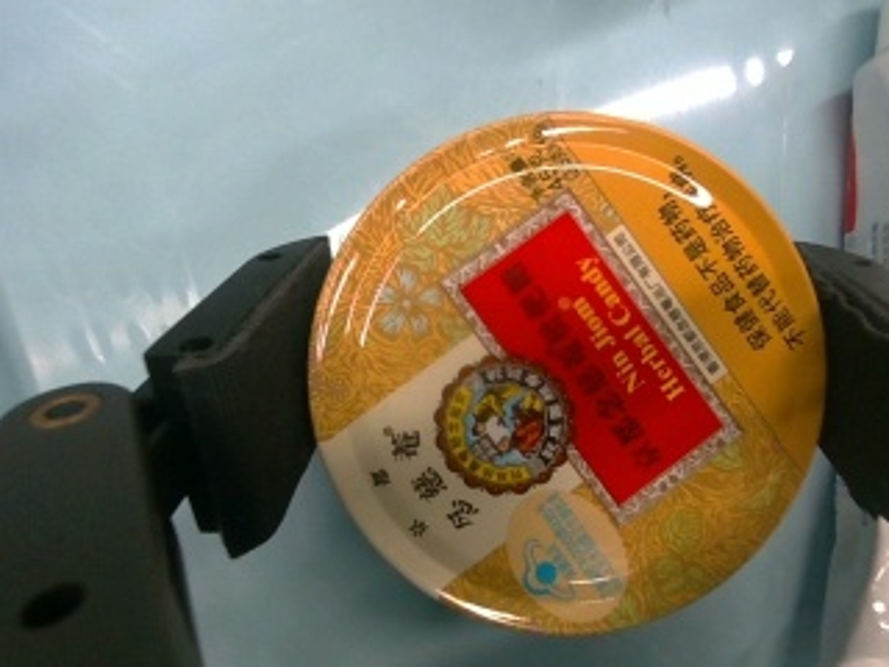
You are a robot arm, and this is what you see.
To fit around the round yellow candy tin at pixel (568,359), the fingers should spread 6.3 centimeters.
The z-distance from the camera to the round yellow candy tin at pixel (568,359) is 7.3 centimeters.
